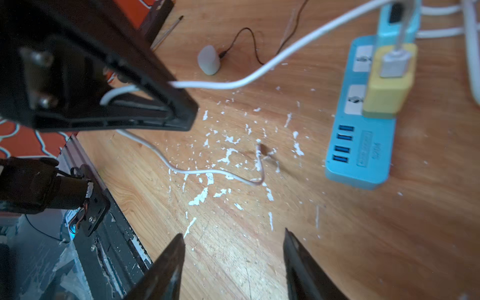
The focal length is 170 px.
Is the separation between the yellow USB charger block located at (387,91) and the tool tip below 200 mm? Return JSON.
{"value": true}

